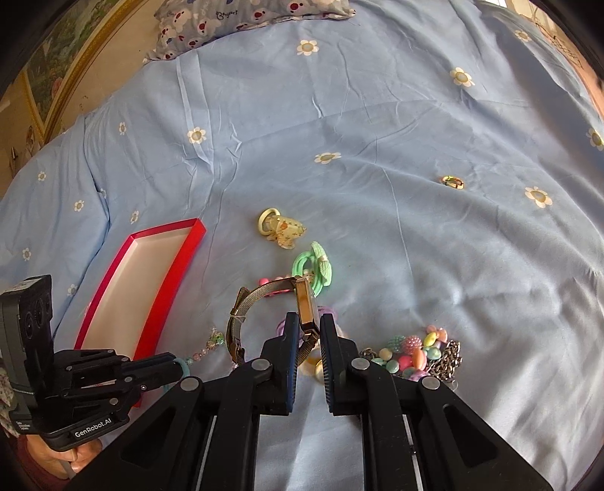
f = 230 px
Which one is more in the foreground, pixel [336, 217] or pixel [191, 120]? pixel [336, 217]
Where along the depth axis is pixel [321, 327], counting from the camera? approx. 111 mm
Measured from the camera, is pixel [276, 98] farther than pixel [165, 290]? (Y/N) Y
What's the distance between pixel [276, 98] and pixel [228, 120]? approx. 121 mm
How long would a straight line from pixel [131, 317] to pixel [165, 290] be? approx. 98 mm
